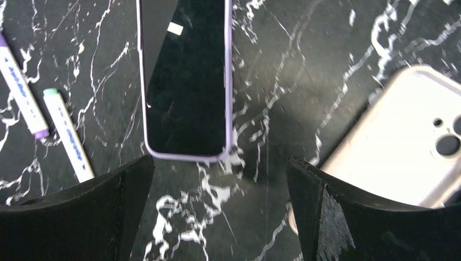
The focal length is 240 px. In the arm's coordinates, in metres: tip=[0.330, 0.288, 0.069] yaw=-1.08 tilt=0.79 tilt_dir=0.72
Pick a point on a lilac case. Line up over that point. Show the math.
Lilac case: pixel (178, 157)
Going straight down, the gripper lands at: (231, 150)
Error right in the image: about -0.045 m
Error up in the image: about -0.008 m
Image right, in the arm's axes = (cos(yaw), sin(yaw)) = (cos(-1.08), sin(-1.08)) = (0.471, -0.882)
Image up, in the arm's axes = (-sin(yaw), cos(yaw)) = (0.882, 0.471)
Move = error right * image right + error up * image up = -0.045 * (0.471, -0.882) + (-0.008) * (0.882, 0.471) = (-0.028, 0.036) m
Target = tip + move = (0.330, 0.288) + (-0.028, 0.036) = (0.302, 0.324) m
Distance to move = sqrt((-0.028)^2 + 0.036^2) = 0.046 m
Lined up to begin with (within 0.02 m)? 0.046 >= 0.02, so no
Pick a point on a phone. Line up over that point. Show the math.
Phone: pixel (185, 43)
Going straight down, the gripper lands at: (231, 150)
Error right in the image: about -0.035 m
Error up in the image: about 0.083 m
Image right, in the arm's axes = (cos(yaw), sin(yaw)) = (cos(-1.08), sin(-1.08)) = (0.471, -0.882)
Image up, in the arm's axes = (-sin(yaw), cos(yaw)) = (0.882, 0.471)
Move = error right * image right + error up * image up = -0.035 * (0.471, -0.882) + 0.083 * (0.882, 0.471) = (0.057, 0.070) m
Target = tip + move = (0.330, 0.288) + (0.057, 0.070) = (0.387, 0.358) m
Distance to move = sqrt(0.057^2 + 0.070^2) = 0.090 m
Lined up to begin with (within 0.02 m)? 0.090 >= 0.02, so no
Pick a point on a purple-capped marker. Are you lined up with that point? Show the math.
Purple-capped marker: pixel (32, 114)
Going straight down, the gripper lands at: (231, 150)
Error right in the image: about -0.196 m
Error up in the image: about 0.029 m
Image right, in the arm's axes = (cos(yaw), sin(yaw)) = (cos(-1.08), sin(-1.08)) = (0.471, -0.882)
Image up, in the arm's axes = (-sin(yaw), cos(yaw)) = (0.882, 0.471)
Move = error right * image right + error up * image up = -0.196 * (0.471, -0.882) + 0.029 * (0.882, 0.471) = (-0.067, 0.187) m
Target = tip + move = (0.330, 0.288) + (-0.067, 0.187) = (0.263, 0.475) m
Distance to move = sqrt((-0.067)^2 + 0.187^2) = 0.199 m
Lined up (within 0.02 m)? 0.199 >= 0.02, so no
